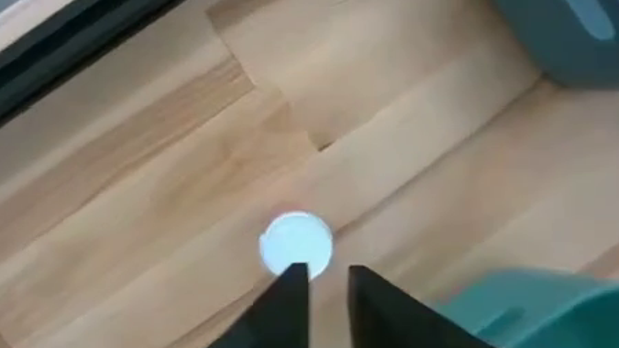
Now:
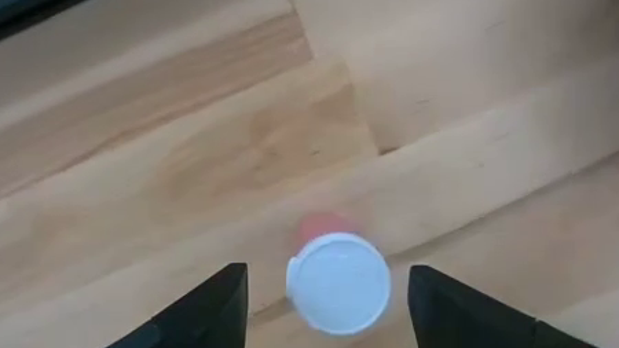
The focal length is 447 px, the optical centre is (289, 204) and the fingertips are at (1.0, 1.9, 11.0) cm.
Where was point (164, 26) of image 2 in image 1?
[137, 84]
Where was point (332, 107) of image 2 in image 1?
[276, 122]
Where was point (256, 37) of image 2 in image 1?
[209, 79]
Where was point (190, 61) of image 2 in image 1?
[162, 106]
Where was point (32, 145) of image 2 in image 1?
[51, 193]
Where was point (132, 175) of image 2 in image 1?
[135, 201]
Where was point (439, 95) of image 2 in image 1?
[355, 98]
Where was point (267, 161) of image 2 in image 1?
[236, 170]
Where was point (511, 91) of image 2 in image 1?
[407, 85]
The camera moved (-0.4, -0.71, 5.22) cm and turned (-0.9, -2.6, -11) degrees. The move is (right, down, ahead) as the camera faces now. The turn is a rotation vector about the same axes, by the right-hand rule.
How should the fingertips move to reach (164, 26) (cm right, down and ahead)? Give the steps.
In image 1: (137, 84)
Lens distortion: small
Without the rotation = (137, 84) rotated by (0.9, 2.6, 11) degrees = (184, 53)
Parallax in y = 53 - 26 = 27 px
Pixels from centre = 53 - 204 = -151 px
Depth = (focal length * move down - pixels from centre * move ahead) / parallax = (447 * (-0.71) - (-151) * 5.22) / 27 = (-317.37 - (-788.22)) / 27 = 470.85 / 27 = 17.4 cm
Right of the camera = (x - centre x) * depth / focal length = (164 - 289) * 17.4 / 447 = -4.9 cm
Down from the camera = (y - centre y) * depth / focal length = (26 - 204) * 17.4 / 447 = -6.9 cm
Offset = (right, down, depth) - fingertips = (-4.9, -6.9, 17.4) - (1.0, 1.9, 11.0) = (-5.9, -8.8, 6.4) cm
Would the fingertips close on that exact spot? no
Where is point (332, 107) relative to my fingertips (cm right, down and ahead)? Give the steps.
In image 1: (276, 122)
Lens distortion: small
Without the rotation = (276, 122) rotated by (0.9, 2.6, 11) degrees = (313, 116)
Parallax in x = 313 - 332 = -19 px
Pixels from centre = 313 - 289 = 24 px
Depth = (focal length * move right - pixels from centre * move ahead) / parallax = (447 * (-0.4) - 24 * 5.22) / (-19) = (-178.8 - 125.28) / (-19) = -304.08 / (-19) = 16.0 cm
Right of the camera = (x - centre x) * depth / focal length = (332 - 289) * 16.0 / 447 = 1.5 cm
Down from the camera = (y - centre y) * depth / focal length = (107 - 204) * 16.0 / 447 = -3.5 cm
Offset = (right, down, depth) - fingertips = (1.5, -3.5, 16.0) - (1.0, 1.9, 11.0) = (0.5, -5.4, 5.0) cm
Would the fingertips close on that exact spot? no
